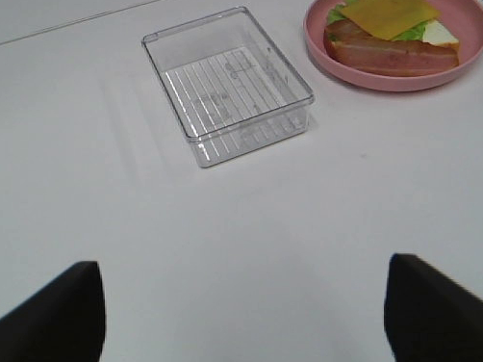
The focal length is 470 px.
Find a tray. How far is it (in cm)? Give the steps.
Location: (227, 99)
Edge pixels: (173, 107), (283, 56)
Apparent size = sqrt((283 - 173)^2 + (107 - 56)^2) = 121 px
Real size ≈ 13.7 cm
Depth = focal length * real size / apparent size = 470 * 13.7 / 121 = 53.2 cm
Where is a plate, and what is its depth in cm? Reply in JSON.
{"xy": [474, 13], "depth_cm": 56.0}
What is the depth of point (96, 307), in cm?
11.4
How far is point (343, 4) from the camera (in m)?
0.60
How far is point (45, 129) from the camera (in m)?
0.54
